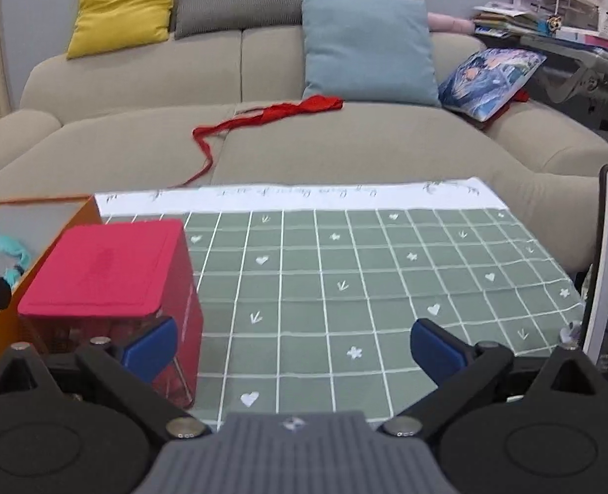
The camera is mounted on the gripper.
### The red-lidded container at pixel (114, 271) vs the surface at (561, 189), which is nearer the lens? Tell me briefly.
Closer: the red-lidded container at pixel (114, 271)

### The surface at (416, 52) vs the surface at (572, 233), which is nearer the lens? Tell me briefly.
Closer: the surface at (572, 233)

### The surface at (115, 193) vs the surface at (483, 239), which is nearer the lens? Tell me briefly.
Closer: the surface at (483, 239)

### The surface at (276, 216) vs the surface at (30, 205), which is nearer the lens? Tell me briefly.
Closer: the surface at (30, 205)

